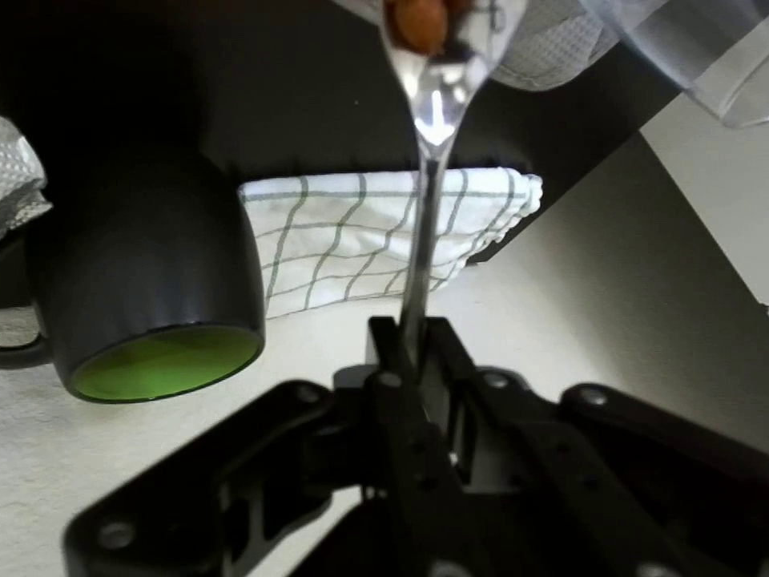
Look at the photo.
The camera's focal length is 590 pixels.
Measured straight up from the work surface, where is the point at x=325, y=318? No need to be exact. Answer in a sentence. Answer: Its height is 1 inch.
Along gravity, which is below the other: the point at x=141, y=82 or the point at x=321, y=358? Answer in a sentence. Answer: It's the point at x=141, y=82.
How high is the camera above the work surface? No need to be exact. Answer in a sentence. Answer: It's 8 inches up.
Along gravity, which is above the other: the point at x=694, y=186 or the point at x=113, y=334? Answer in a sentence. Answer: The point at x=113, y=334 is higher.
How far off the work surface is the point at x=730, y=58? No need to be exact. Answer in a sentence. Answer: Its height is 4 inches.
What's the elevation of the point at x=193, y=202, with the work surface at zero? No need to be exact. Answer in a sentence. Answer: Its height is 2 inches.
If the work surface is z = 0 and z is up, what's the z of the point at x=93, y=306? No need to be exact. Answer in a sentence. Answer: It's 4 inches up.
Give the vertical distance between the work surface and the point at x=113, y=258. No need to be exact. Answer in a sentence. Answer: It's 3 inches up.
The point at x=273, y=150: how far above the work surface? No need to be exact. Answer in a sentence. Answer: It's 0 inches up.
